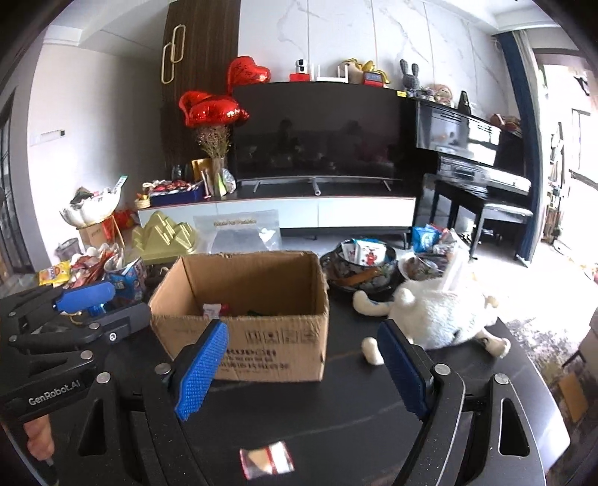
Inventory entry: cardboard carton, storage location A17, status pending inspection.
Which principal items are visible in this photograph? The photograph shows a cardboard box, a plush toy, a television, a piano, red balloons and black gripper jaws with blue pads.
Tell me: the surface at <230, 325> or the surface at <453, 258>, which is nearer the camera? surface at <230, 325>
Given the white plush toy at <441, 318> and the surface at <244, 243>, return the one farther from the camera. surface at <244, 243>
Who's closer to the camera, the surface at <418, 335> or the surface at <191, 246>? surface at <418, 335>
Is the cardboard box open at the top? Yes, it is open.
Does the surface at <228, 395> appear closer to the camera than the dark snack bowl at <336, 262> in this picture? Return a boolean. true
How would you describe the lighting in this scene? The room is brightly lit, with the area on the right appearing overexposed.
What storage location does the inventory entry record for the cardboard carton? Location A17
